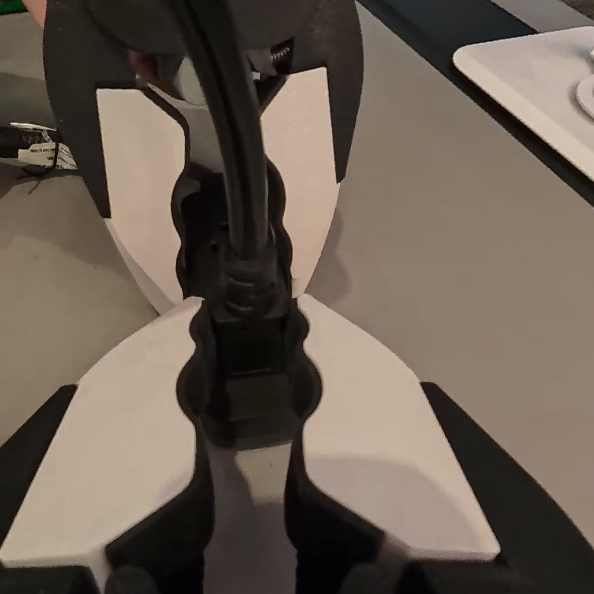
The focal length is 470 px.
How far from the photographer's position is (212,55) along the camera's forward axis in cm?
7.0

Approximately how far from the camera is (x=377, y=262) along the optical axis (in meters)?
0.234

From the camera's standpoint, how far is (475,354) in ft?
0.672

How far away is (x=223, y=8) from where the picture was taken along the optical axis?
0.215 ft

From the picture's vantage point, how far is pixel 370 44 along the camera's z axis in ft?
1.242

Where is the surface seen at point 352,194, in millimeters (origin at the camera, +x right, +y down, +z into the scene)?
(29, -55, 264)

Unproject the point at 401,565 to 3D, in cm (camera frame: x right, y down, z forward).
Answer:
(1.4, 3.7, 6.2)

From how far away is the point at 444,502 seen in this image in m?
0.071

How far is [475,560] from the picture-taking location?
0.063m

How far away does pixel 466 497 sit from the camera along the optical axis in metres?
0.072

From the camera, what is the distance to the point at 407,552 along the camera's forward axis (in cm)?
6.3
